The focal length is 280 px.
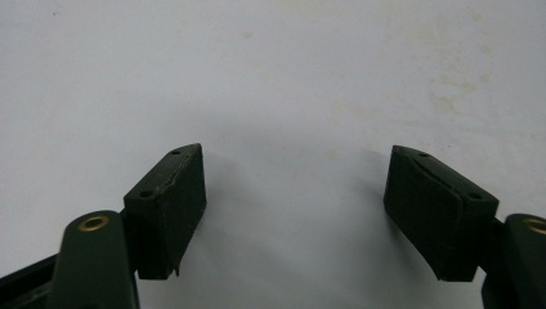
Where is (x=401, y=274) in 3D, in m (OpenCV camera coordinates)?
(0.045, 0.042, 0.097)

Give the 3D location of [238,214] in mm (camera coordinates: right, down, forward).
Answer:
(-13, 23, 106)

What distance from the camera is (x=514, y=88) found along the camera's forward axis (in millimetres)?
139

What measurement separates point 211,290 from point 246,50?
0.11m

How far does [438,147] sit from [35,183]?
168 millimetres

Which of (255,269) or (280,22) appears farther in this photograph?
(280,22)

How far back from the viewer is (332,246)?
10.1cm

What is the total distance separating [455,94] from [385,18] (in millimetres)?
61

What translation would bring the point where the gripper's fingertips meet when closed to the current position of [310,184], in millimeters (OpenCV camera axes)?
(7, 6, 0)

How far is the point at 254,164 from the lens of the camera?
0.12m

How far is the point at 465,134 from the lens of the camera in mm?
126

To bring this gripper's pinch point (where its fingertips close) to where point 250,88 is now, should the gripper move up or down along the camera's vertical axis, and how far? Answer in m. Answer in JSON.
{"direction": "up", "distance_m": 0.039}

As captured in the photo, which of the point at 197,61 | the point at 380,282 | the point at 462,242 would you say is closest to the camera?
the point at 462,242

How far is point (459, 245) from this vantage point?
66 mm

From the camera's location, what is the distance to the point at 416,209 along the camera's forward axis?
0.08m

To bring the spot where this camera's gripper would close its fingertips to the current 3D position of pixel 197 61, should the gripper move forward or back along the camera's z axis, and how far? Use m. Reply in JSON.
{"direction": "forward", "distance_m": 0.031}

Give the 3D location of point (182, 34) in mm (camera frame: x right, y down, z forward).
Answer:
(-49, -66, 153)

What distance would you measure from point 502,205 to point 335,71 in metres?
0.09

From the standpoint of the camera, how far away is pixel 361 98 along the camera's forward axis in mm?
134

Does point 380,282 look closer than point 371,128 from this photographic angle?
Yes

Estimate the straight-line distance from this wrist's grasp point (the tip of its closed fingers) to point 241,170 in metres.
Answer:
0.02

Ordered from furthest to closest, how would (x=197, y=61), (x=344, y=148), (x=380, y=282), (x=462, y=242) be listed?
(x=197, y=61), (x=344, y=148), (x=380, y=282), (x=462, y=242)

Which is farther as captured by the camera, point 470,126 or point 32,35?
point 32,35

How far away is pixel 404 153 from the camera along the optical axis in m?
0.09

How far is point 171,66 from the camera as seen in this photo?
0.464 feet

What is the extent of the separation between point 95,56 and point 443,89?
17.7cm

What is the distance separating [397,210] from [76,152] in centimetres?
12.8
